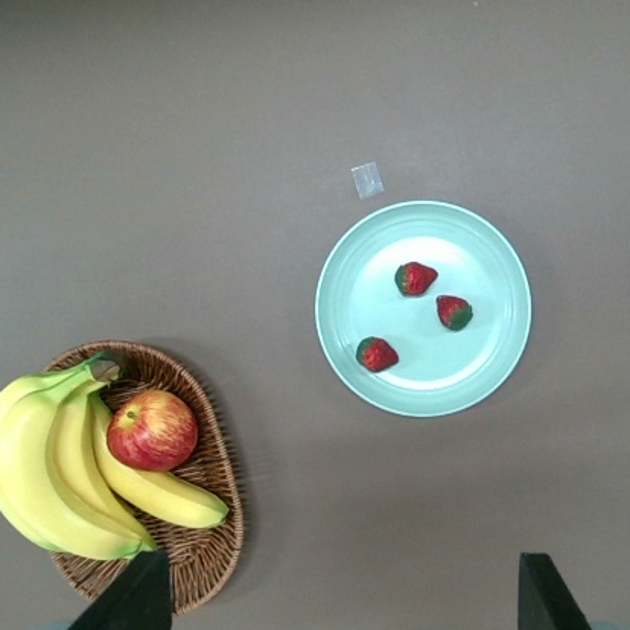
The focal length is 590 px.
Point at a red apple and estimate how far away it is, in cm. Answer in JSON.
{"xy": [154, 431], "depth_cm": 51.8}
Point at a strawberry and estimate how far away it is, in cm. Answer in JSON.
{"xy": [414, 276], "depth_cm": 53.0}
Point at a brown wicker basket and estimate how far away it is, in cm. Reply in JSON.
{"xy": [204, 556], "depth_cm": 58.6}
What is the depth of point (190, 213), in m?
0.569
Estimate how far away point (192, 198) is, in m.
0.567
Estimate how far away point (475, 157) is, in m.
0.546
